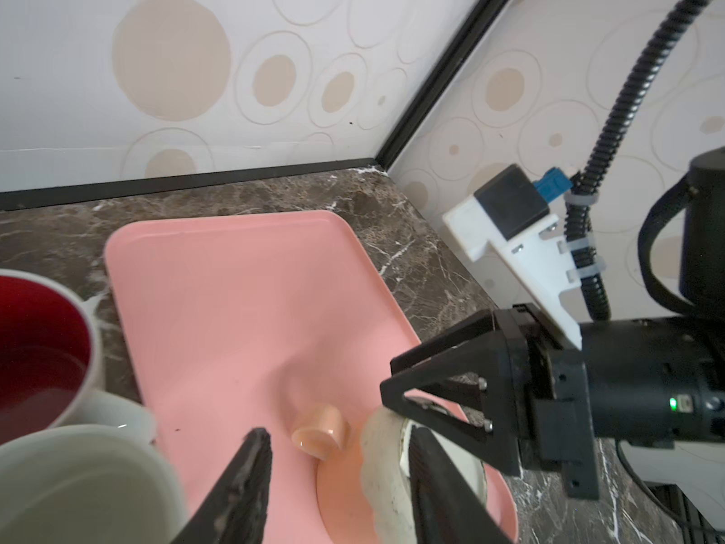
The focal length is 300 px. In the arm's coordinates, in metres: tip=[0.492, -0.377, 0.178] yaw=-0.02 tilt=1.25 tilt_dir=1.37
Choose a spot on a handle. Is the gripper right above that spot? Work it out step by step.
Handle: at (103, 409)
Where the gripper would land: (223, 511)
Offset right in the picture ~ -0.078 m
Offset up in the picture ~ 0.027 m
Picture right, in the arm's axes = (cos(yaw), sin(yaw)) = (cos(-0.02), sin(-0.02)) = (1.000, -0.020)
Picture up, in the arm's axes = (-sin(yaw), cos(yaw)) = (0.020, 1.000)
Move = offset right * picture right + offset up * picture up = -0.078 * (1.000, -0.020) + 0.027 * (0.020, 1.000) = (-0.077, 0.029) m
New position = tip + move = (0.492, -0.377) + (-0.077, 0.029) = (0.415, -0.348) m
Length of the move = sqrt((-0.077)**2 + 0.029**2) = 0.082 m
Lined up (within 0.02 m)? 0.082 >= 0.02, so no
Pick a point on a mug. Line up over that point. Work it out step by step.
Mug: at (4, 333)
Where the gripper would land: (223, 511)
Offset right in the picture ~ -0.145 m
Offset up in the picture ~ 0.068 m
Picture right, in the arm's axes = (cos(yaw), sin(yaw)) = (cos(-0.02), sin(-0.02)) = (1.000, -0.020)
Picture up, in the arm's axes = (-sin(yaw), cos(yaw)) = (0.020, 1.000)
Move = offset right * picture right + offset up * picture up = -0.145 * (1.000, -0.020) + 0.068 * (0.020, 1.000) = (-0.144, 0.071) m
New position = tip + move = (0.492, -0.377) + (-0.144, 0.071) = (0.348, -0.306) m
Length of the move = sqrt((-0.144)**2 + 0.071**2) = 0.161 m
Lined up before moving (within 0.02 m)? 0.161 >= 0.02, so no
